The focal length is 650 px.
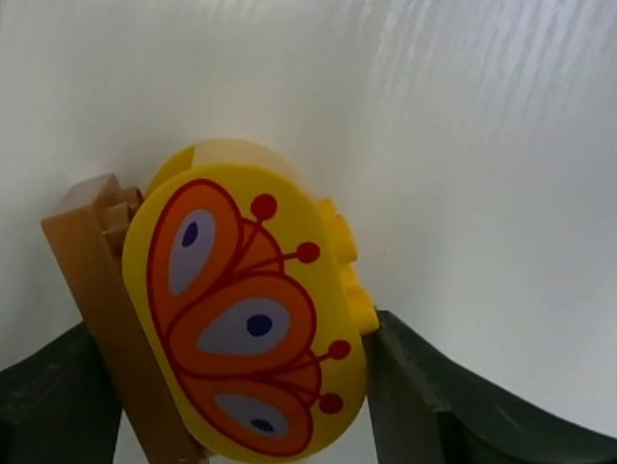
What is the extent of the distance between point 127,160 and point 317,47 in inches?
1.86

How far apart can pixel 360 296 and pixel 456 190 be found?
42 millimetres

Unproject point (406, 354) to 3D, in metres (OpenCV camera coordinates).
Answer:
(0.017, 0.021, 0.112)

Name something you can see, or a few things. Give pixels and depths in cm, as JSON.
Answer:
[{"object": "yellow lego", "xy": [243, 326], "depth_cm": 11.5}, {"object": "flat brown brick", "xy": [94, 243], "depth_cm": 11.2}]

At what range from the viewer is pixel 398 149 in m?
0.146

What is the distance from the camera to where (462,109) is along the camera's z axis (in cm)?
14.5

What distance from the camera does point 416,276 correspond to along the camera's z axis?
155mm

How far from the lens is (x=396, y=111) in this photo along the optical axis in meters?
0.143

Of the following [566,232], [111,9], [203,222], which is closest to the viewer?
[203,222]

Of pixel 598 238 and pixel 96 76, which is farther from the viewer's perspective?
pixel 598 238

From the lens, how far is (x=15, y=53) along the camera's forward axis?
0.129 meters

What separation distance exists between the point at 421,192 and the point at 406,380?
0.058 metres

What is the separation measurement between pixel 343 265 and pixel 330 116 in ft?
0.123

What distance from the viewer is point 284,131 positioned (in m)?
0.141

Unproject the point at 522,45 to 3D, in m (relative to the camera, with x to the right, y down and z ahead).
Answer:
(0.046, -0.040, 0.143)

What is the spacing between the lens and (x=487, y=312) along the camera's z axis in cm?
16.0

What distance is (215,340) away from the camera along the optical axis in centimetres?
11.6
